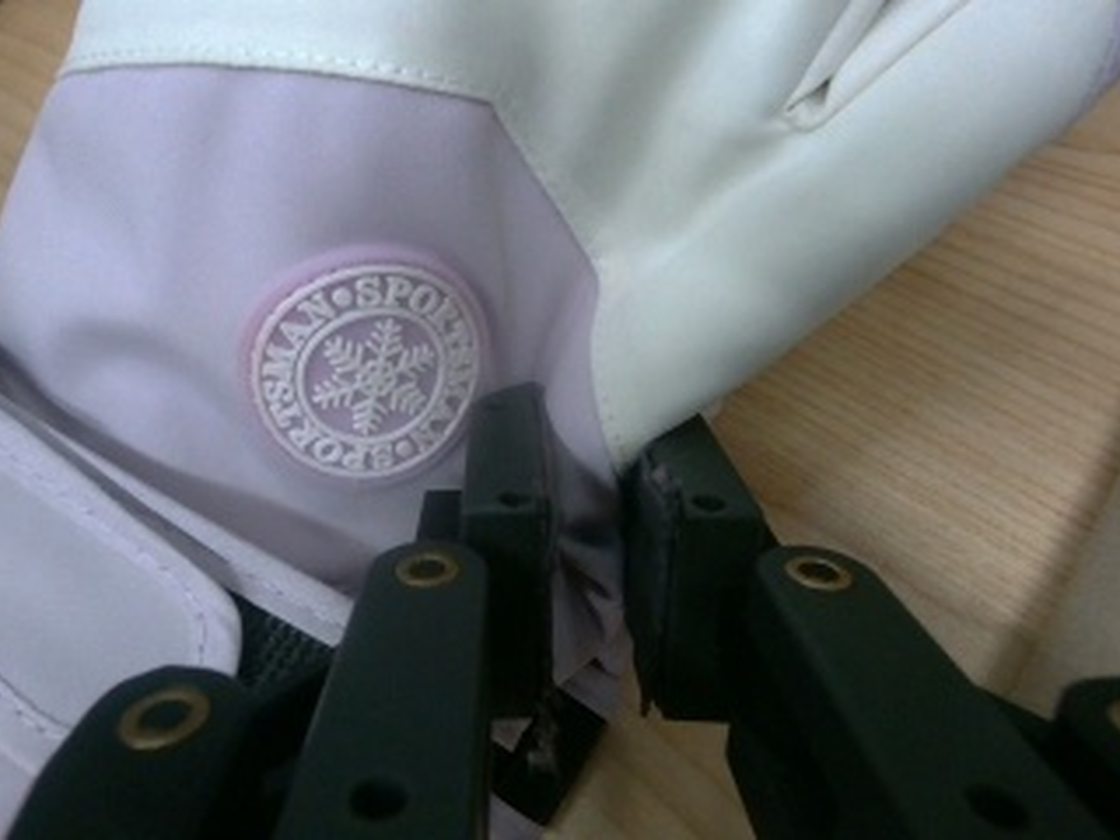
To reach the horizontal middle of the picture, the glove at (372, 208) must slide right.
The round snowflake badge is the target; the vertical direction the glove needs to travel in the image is down.
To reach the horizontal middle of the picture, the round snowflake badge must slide right.
